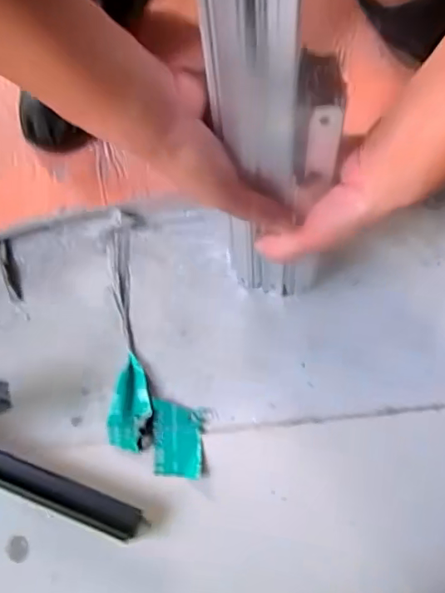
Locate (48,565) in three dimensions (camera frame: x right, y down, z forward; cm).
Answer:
(-14.2, 21.9, 41.3)

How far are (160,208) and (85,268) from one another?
9.6 cm

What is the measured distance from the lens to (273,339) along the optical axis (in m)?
0.476

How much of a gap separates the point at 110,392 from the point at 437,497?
29.2cm

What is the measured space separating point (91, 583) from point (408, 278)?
1.273ft

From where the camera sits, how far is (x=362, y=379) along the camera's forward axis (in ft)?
1.494

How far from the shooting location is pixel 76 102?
0.270 m

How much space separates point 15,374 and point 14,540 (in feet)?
0.458

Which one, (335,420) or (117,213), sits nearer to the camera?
(335,420)

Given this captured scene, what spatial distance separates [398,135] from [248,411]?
0.263 meters

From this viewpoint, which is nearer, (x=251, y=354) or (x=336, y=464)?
(x=336, y=464)

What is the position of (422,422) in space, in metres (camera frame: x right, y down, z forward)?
(0.176, 0.110, 0.443)

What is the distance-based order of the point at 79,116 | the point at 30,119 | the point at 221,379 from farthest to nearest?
the point at 30,119 > the point at 221,379 > the point at 79,116

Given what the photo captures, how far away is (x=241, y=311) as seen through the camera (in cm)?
48.7

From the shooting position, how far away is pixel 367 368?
0.458m

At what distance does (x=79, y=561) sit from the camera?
41.5 centimetres

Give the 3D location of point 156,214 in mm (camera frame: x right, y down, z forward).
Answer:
(-66, -82, 515)

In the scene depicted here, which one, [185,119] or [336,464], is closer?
[185,119]

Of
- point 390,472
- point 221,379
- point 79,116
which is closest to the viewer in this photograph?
point 79,116

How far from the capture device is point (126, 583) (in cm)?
40.7

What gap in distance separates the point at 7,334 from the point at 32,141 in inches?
7.68

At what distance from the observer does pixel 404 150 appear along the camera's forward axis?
0.301 metres

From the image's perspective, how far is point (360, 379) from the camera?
45.6cm
